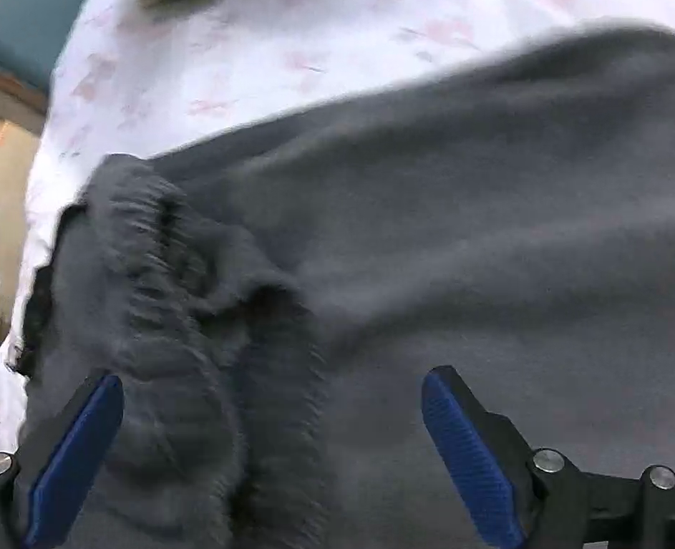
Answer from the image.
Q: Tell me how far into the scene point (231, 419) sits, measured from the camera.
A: 0.190m
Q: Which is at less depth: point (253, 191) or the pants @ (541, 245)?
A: the pants @ (541, 245)
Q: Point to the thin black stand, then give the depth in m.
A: I can't tell, because I don't see any thin black stand.
